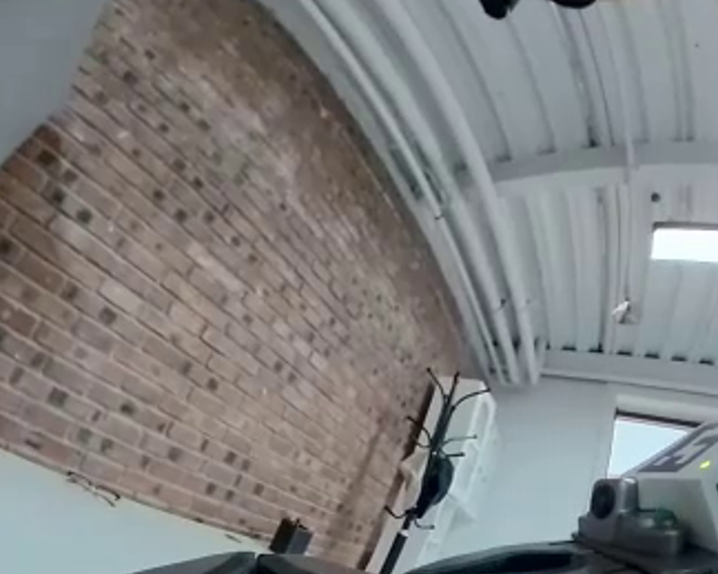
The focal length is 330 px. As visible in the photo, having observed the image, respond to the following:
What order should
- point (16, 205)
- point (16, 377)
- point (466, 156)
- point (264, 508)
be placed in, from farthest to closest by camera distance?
point (466, 156) > point (264, 508) > point (16, 205) > point (16, 377)

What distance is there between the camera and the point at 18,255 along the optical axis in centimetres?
51.3

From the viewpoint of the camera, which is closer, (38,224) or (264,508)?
(38,224)

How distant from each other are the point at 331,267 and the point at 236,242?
0.460 m

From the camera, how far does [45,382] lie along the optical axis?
51.1 centimetres

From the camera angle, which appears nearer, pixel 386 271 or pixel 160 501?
pixel 160 501

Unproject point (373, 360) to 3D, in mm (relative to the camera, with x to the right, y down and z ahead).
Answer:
(76, 340, 1603)

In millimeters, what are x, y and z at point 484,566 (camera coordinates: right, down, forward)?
(74, 131, 134)

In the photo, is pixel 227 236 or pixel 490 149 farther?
pixel 490 149

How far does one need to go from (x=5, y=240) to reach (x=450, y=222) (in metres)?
2.068

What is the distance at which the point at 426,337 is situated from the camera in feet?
6.897

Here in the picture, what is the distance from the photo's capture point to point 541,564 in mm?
136

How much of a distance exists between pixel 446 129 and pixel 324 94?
65.3 centimetres

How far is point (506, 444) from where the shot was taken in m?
2.711

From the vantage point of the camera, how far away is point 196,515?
75.9 centimetres

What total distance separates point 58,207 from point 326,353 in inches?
40.71

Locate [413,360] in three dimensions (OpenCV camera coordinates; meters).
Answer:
(0.318, 0.404, 1.940)

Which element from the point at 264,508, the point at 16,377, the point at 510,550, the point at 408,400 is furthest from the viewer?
the point at 408,400

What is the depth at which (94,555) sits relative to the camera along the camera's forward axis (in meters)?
0.279

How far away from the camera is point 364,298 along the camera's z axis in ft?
5.145

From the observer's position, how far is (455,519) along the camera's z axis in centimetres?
231.8

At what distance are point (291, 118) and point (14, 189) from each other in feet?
3.274

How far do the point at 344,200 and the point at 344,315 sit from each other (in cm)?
49.6
